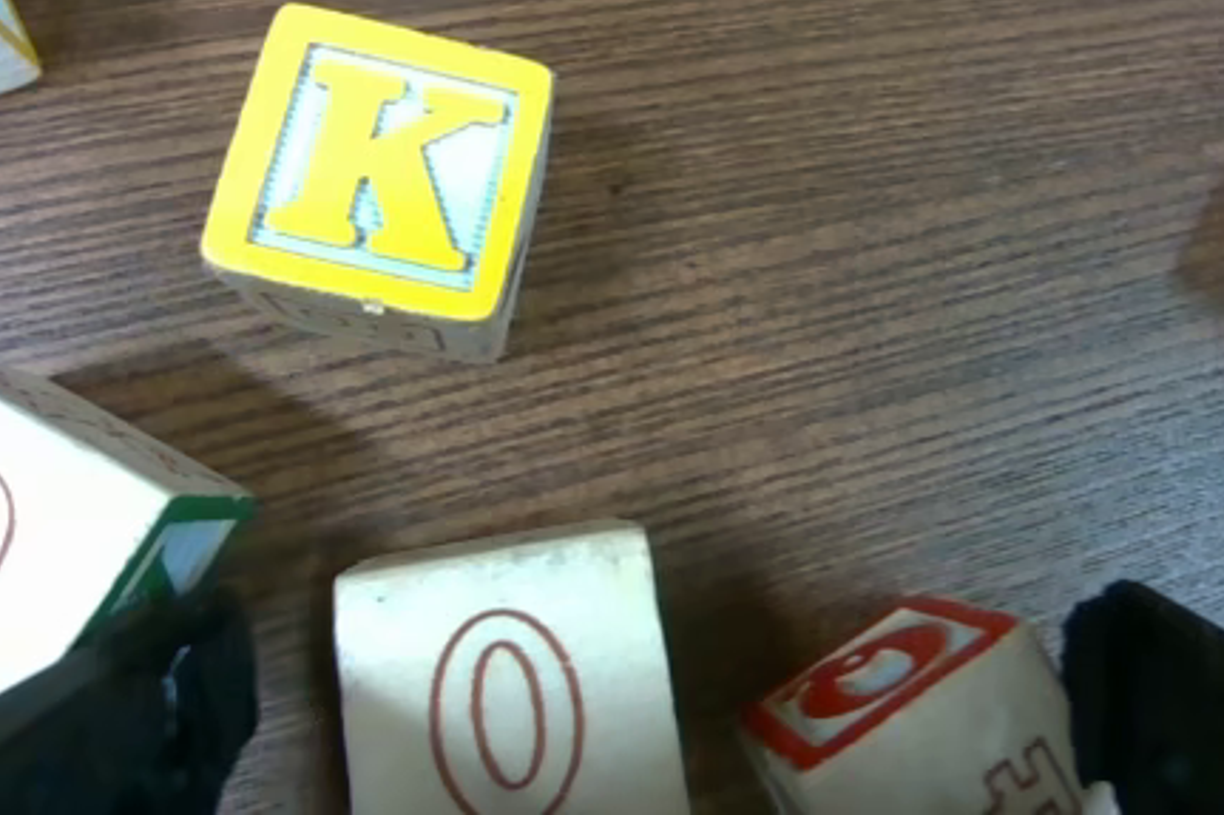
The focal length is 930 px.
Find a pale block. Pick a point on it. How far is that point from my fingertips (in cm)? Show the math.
Where the fingertips would meet: at (666, 631), depth ≈ 9.5 cm
Pale block: at (506, 688), depth ≈ 8.8 cm
Forward = object depth - fingertip depth = 8.8 - 9.5 = -0.7 cm
Right of the fingertips ≈ -1.5 cm
Down from the fingertips ≈ 0.3 cm
Total distance = √(forward² + right² + down²) = √((-0.7)² + (-1.5)² + 0.3²) = 1.7 cm
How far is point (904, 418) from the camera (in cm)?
13.3
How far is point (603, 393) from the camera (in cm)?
12.7
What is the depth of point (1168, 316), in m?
0.144
